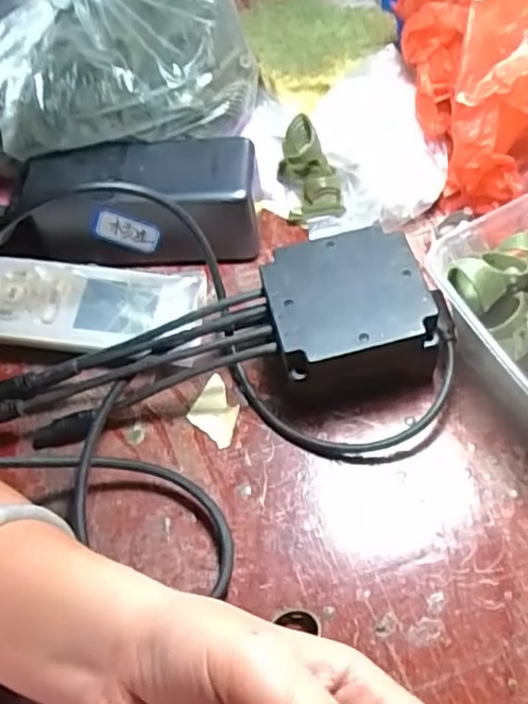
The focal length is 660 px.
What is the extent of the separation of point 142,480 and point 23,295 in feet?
0.423

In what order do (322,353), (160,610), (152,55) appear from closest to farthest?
(160,610) < (322,353) < (152,55)

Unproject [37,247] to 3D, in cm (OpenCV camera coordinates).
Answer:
(-13.0, -5.8, 40.3)

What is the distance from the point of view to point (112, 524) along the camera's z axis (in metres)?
0.327

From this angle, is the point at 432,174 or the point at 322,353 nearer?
the point at 322,353

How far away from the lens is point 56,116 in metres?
0.393

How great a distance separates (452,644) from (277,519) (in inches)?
3.93

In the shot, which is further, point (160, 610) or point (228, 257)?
point (228, 257)

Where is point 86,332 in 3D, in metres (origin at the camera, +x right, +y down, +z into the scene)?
(-0.097, -0.009, 0.374)

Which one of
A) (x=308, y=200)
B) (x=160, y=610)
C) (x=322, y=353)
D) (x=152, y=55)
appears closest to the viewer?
(x=160, y=610)

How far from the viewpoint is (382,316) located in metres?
0.317

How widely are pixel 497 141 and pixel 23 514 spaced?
11.63 inches

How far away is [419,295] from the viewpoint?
1.057ft

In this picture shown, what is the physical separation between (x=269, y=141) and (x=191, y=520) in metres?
0.247

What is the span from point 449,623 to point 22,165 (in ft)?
1.156

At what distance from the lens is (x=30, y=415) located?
1.210 ft

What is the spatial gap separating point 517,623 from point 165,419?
20.4 cm

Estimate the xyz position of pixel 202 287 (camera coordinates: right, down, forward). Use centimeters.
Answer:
(-3.4, -3.5, 38.6)

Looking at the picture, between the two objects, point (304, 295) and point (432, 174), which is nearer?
point (304, 295)

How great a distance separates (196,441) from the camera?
34.8 cm

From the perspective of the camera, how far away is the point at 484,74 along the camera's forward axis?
0.340 metres

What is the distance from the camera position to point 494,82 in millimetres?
339

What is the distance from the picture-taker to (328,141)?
428mm
